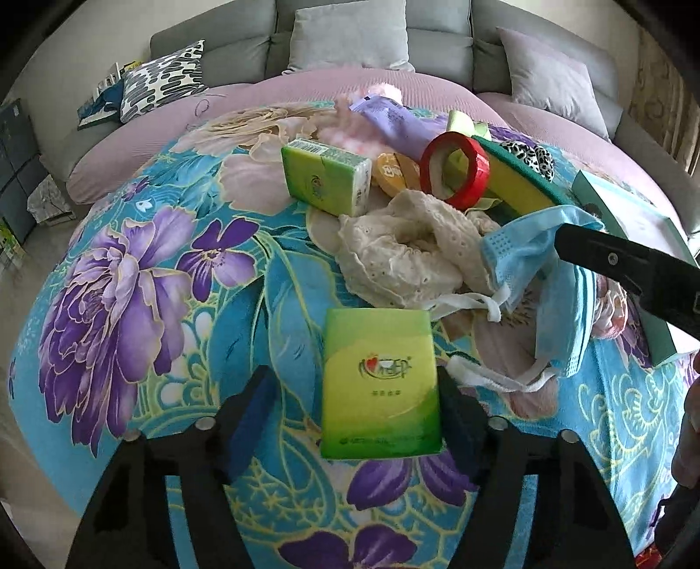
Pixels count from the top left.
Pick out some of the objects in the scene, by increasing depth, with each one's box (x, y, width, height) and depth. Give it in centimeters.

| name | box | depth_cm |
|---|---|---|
| green tissue pack | [320, 308, 122, 151] | 9.6 |
| blue face mask | [448, 206, 156, 185] | 10.8 |
| beige fabric scrunchie | [336, 190, 159, 118] | 13.6 |
| green tissue pack | [281, 139, 91, 78] | 16.0 |
| red tape roll | [419, 131, 71, 80] | 16.9 |
| purple plastic packet | [350, 95, 87, 67] | 19.4 |
| pink fluffy cloth | [317, 83, 85, 77] | 21.5 |

